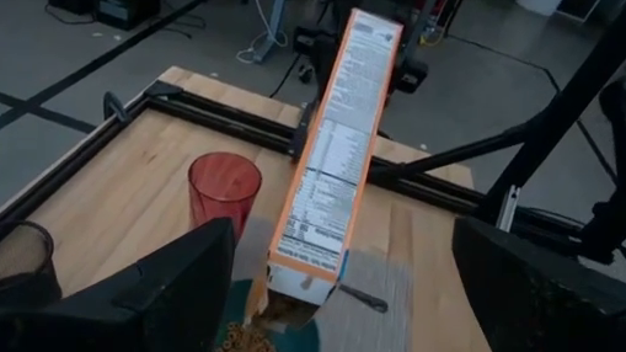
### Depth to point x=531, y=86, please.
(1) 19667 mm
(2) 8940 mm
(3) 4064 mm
(3) 4064 mm

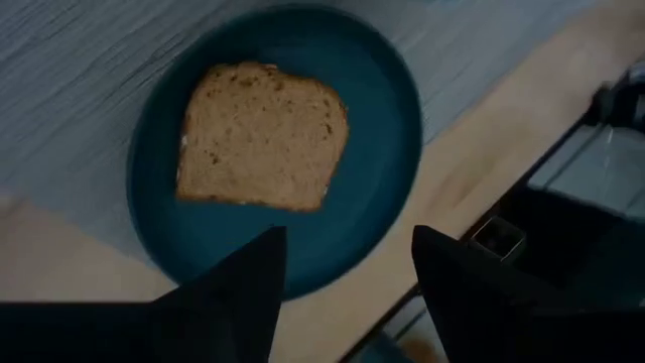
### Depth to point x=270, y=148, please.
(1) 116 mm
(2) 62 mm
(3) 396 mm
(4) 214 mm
(4) 214 mm

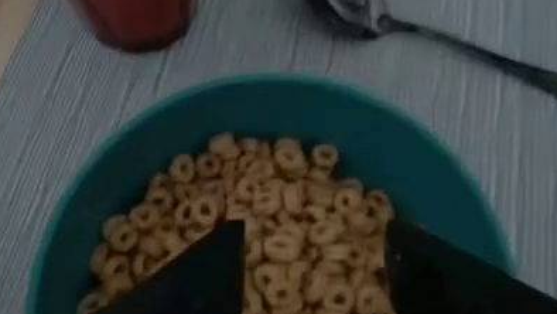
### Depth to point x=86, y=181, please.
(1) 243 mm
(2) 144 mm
(2) 144 mm

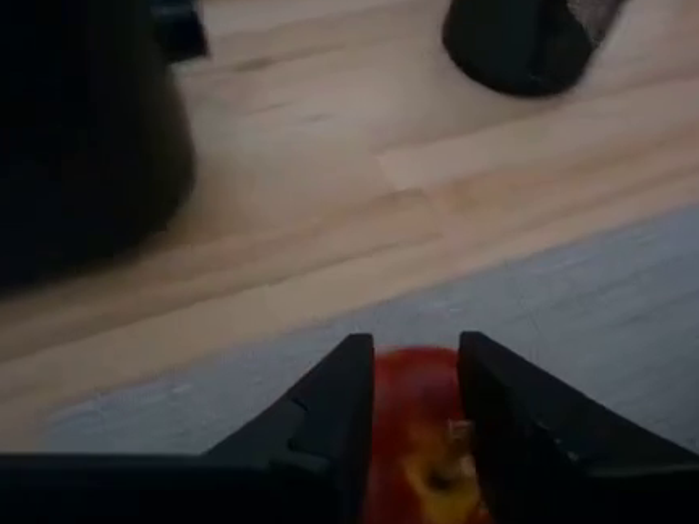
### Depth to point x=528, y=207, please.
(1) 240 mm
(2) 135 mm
(1) 240 mm

